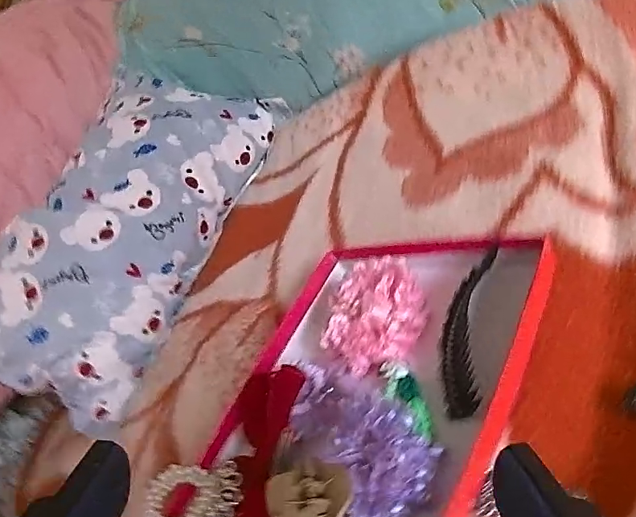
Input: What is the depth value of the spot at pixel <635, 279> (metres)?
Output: Around 0.285 metres.
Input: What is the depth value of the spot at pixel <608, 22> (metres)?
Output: Around 0.388 metres.
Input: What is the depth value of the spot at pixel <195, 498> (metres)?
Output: Around 0.338 metres.
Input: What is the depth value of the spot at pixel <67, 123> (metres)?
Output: Around 0.695 metres.
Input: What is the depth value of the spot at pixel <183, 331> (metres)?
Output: Around 0.592 metres.
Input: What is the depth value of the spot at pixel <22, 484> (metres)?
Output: Around 0.589 metres.
